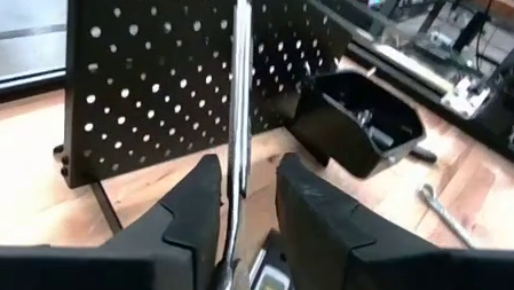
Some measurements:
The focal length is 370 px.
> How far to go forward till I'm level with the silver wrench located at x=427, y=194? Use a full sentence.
Counting only the direction the gripper points, the silver wrench located at x=427, y=194 is ahead of the jaw tips by 29.8 cm.
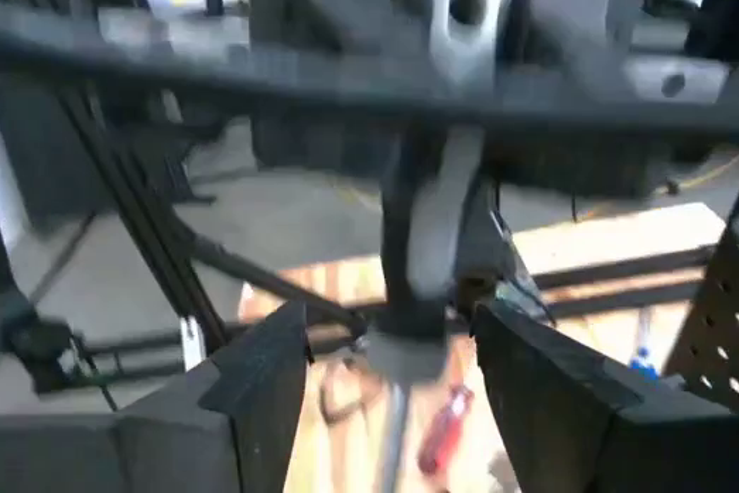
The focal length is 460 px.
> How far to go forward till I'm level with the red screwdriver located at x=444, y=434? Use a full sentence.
Counting only the direction the gripper points, the red screwdriver located at x=444, y=434 is ahead of the jaw tips by 28.6 cm.
